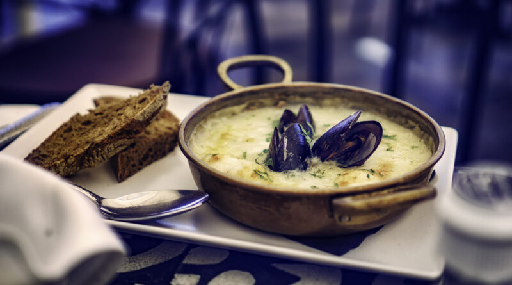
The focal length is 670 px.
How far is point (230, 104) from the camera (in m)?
0.517
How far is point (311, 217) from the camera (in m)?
0.386
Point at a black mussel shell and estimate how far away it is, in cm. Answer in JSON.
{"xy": [349, 141], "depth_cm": 44.2}
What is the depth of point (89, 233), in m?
0.317
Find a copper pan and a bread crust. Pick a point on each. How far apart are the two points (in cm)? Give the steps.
Copper pan: at (312, 202), depth ≈ 37.8 cm
Bread crust: at (99, 132), depth ≈ 47.2 cm
Offset across the image ≈ 14.7 cm
Depth offset = 47.2 - 37.8 = 9.4 cm
Total distance = sqrt(offset across the image^2 + depth offset^2) = sqrt(14.7^2 + 9.4^2) = 17.4 cm
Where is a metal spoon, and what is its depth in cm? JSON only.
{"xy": [146, 203], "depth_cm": 42.0}
